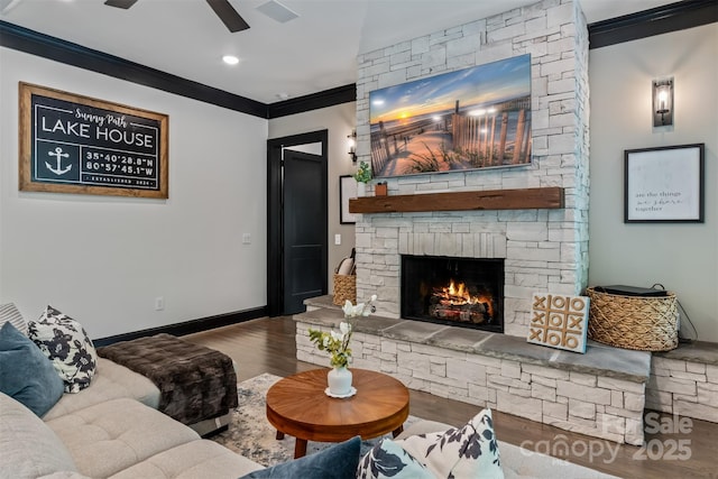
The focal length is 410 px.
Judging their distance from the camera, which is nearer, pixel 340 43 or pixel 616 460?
pixel 616 460

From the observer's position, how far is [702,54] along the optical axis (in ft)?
9.87

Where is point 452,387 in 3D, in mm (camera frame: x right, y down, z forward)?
(696, 1100, 3070)

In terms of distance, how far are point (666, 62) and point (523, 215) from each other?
5.13ft

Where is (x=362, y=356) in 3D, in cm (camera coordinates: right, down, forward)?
(3, 100, 355)

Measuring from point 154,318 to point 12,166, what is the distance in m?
1.90

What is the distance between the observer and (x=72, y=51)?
3791mm

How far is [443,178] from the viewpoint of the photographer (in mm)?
3592

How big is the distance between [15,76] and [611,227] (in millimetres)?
5112

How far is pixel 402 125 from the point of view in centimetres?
377

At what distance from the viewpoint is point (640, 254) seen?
3252mm

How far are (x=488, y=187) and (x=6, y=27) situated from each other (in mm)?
4159

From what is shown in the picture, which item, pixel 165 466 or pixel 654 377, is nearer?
pixel 165 466

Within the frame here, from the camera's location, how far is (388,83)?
386cm

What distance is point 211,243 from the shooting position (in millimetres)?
5043

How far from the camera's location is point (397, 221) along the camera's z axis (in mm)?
3861

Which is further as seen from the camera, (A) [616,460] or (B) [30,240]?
(B) [30,240]

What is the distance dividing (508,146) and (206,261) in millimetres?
3629

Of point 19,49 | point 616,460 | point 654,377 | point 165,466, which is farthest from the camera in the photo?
point 19,49

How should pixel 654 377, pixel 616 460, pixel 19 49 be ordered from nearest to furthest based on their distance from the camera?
pixel 616 460 < pixel 654 377 < pixel 19 49

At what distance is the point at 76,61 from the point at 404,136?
311 cm

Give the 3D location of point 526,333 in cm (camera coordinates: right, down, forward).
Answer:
(129, 73, 318)

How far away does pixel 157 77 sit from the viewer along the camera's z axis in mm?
4445
